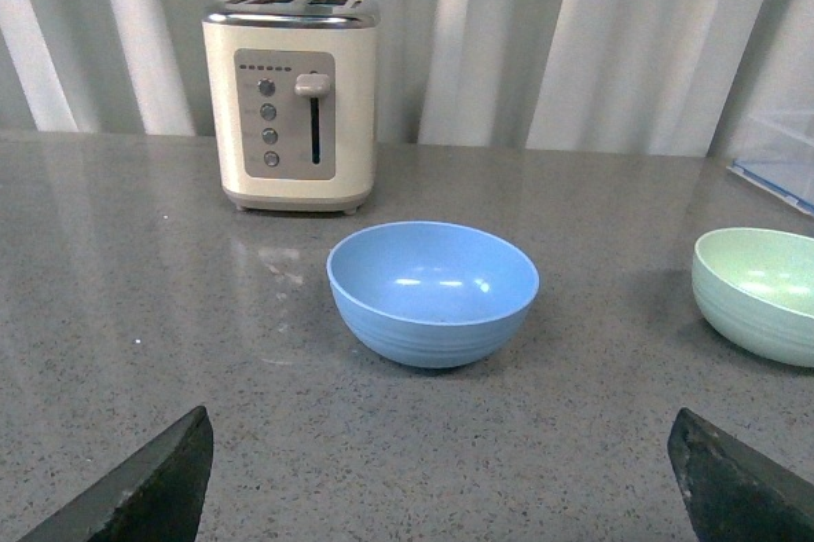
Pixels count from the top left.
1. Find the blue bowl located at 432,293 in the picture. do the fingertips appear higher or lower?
In the picture, the fingertips appear lower than the blue bowl located at 432,293.
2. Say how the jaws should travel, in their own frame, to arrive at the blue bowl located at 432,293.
Move 2.8 cm to the right, 12.5 cm down and 28.8 cm forward.
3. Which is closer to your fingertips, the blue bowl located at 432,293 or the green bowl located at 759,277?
That would be the blue bowl.
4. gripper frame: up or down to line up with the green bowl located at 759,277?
Go down.
